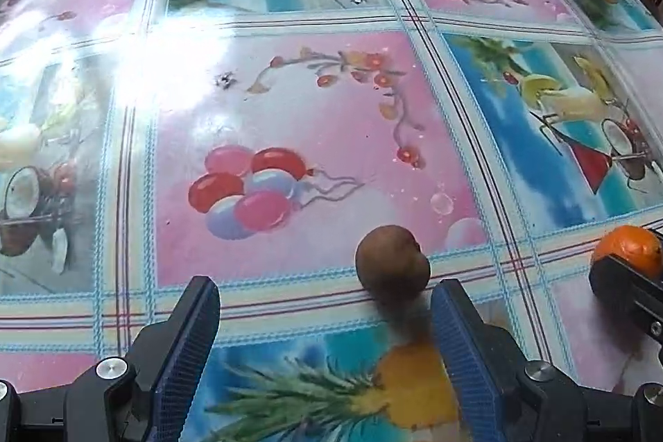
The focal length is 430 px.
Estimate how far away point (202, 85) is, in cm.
18.6
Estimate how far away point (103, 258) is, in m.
0.141
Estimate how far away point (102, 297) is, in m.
0.134
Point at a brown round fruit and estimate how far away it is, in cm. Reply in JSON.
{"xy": [392, 266], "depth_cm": 13.2}
